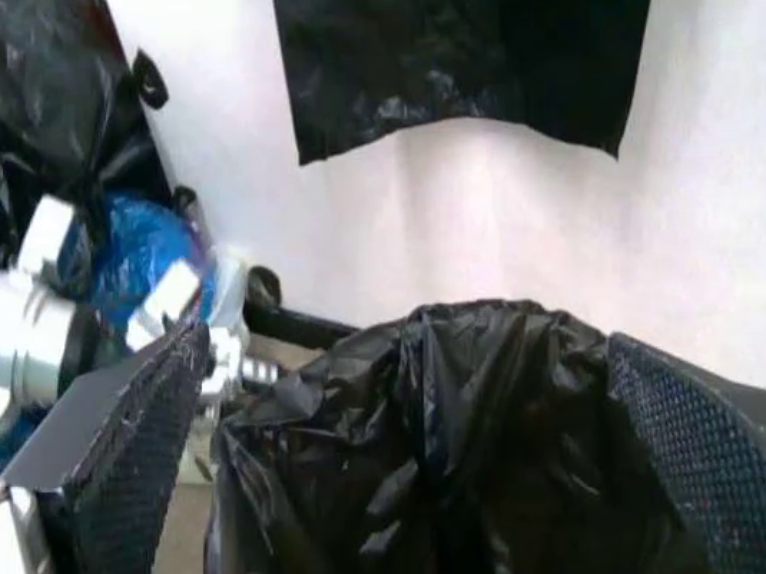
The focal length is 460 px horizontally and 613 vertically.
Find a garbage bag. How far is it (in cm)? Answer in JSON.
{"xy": [384, 57], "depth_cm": 42.0}
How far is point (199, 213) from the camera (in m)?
0.791
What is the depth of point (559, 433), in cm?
30.9
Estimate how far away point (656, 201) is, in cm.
41.5
